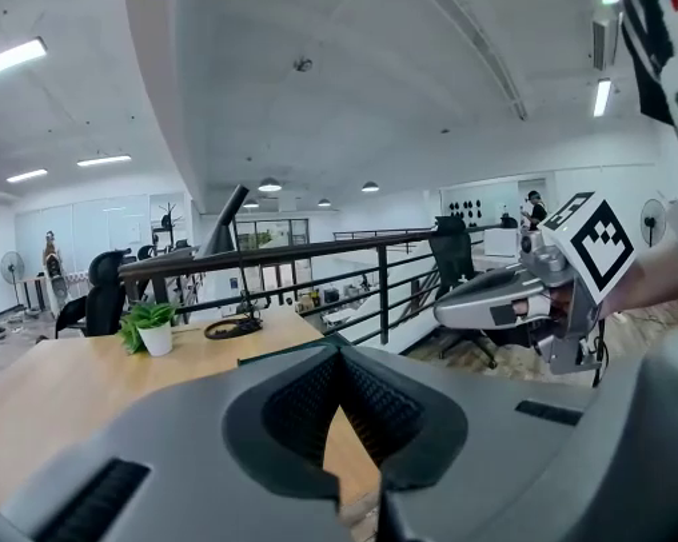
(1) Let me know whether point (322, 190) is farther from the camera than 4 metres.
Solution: Yep.
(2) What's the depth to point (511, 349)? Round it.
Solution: 1.5 metres.
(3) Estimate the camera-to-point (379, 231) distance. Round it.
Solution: 6.9 metres.
